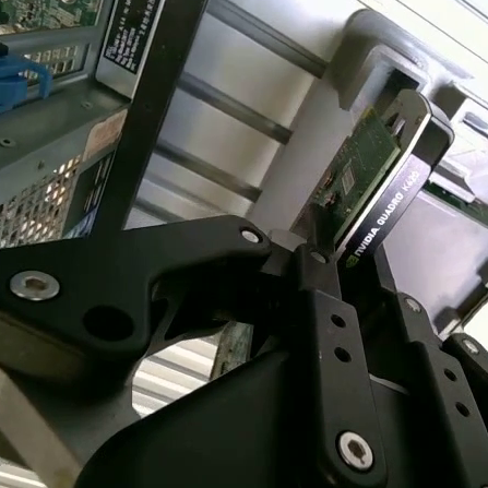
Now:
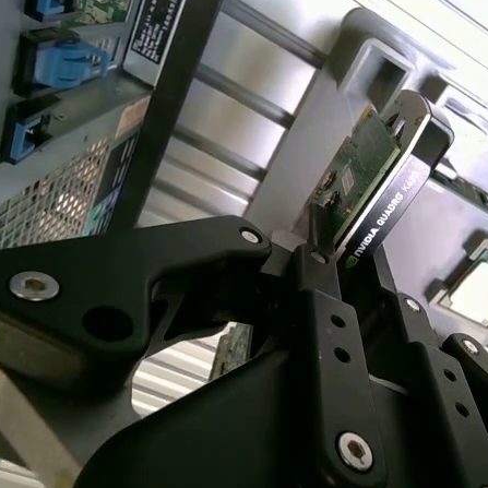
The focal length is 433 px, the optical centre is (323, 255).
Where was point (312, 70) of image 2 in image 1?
[311, 79]
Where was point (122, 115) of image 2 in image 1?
[91, 134]
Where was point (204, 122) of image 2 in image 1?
[191, 138]
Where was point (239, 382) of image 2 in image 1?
on the gripper
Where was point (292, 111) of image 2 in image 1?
[288, 125]
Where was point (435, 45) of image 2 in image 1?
[450, 51]
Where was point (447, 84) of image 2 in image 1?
[464, 97]
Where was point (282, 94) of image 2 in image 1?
[277, 106]
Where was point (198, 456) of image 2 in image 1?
on the gripper
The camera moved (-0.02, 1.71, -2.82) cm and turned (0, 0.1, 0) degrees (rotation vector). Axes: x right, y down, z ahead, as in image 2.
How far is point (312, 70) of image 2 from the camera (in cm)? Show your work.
In image 1: (311, 79)
Lens distortion: small
With the camera's turn undone = (311, 79) rotated by (0, -0.1, 0) degrees = (310, 79)
Disparity in y = 79 - 70 = 9 px, too small to triangulate
Depth ≈ 24.7 cm
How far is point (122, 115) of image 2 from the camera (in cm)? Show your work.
In image 1: (91, 134)
Lens distortion: small
With the camera's turn undone = (91, 134) rotated by (0, -0.1, 0) degrees = (90, 134)
Disparity in x = 90 - 122 = -32 px
Pixels from centre = 90 - 323 = -233 px
Depth = (focal length * move right - pixels from centre * move ahead) / disparity = (433 * (-0.02) - (-233) * (-2.82)) / (-32) = (-8.66 - 657.06) / (-32) = -665.72 / (-32) = 20.8 cm
